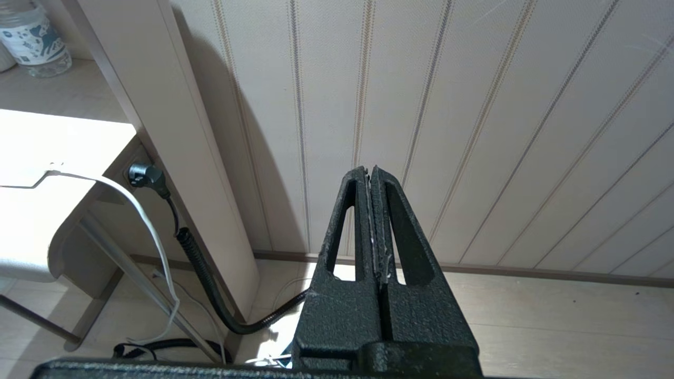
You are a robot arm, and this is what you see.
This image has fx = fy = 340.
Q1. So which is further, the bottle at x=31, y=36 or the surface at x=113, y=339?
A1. The surface at x=113, y=339

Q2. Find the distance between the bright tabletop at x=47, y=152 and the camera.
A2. ~404 mm

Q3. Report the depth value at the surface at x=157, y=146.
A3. ~485 mm

